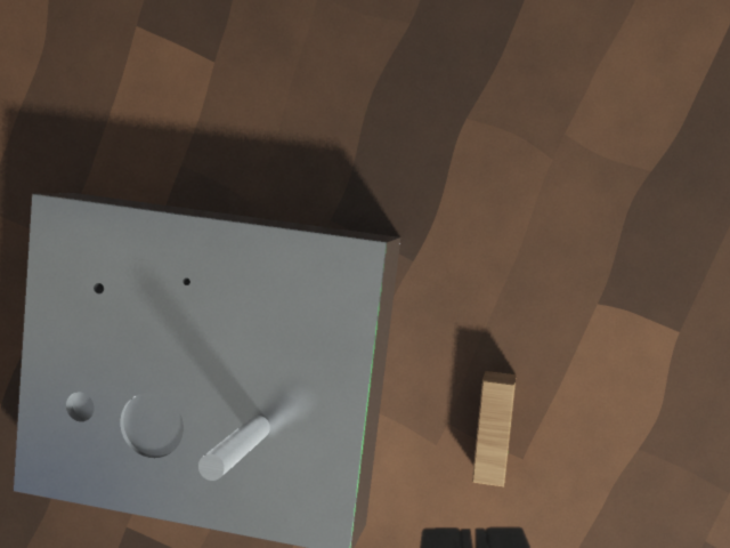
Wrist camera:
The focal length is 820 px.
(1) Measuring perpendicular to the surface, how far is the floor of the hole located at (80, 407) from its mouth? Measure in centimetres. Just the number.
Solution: 0.6
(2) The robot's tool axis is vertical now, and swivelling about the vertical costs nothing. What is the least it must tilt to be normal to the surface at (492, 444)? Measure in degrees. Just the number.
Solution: 0
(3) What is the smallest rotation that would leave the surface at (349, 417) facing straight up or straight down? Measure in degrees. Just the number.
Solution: 0
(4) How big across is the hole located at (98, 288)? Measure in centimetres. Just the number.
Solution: 0.6
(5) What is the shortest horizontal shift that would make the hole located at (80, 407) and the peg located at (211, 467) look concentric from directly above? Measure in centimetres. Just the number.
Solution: 11.0
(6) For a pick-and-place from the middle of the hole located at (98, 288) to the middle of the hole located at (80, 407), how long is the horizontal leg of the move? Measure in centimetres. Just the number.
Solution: 7.2
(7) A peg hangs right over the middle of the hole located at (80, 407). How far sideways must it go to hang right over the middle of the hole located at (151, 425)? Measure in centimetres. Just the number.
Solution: 4.5
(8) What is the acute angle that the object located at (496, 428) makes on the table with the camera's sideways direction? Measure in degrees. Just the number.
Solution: 85
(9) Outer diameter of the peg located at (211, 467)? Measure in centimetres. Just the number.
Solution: 1.3
